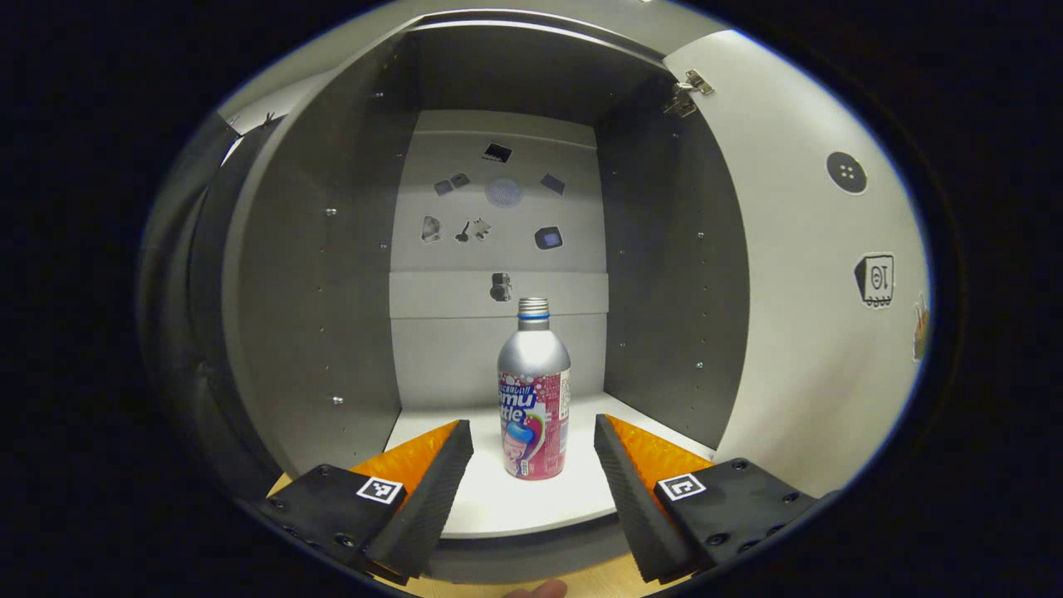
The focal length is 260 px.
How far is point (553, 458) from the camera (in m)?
0.212
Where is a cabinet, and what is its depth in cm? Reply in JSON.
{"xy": [331, 249], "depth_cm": 18.1}
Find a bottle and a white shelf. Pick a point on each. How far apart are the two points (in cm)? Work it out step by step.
Bottle: pixel (532, 399), depth ≈ 20.1 cm
White shelf: pixel (531, 498), depth ≈ 18.2 cm
Offset across the image ≈ 11.8 cm
Depth offset = 20.1 - 18.2 = 1.9 cm
Total distance = √(offset across the image² + depth offset²) = √(11.8² + 1.9²) = 12.0 cm
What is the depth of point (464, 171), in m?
0.404
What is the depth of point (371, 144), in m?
0.211
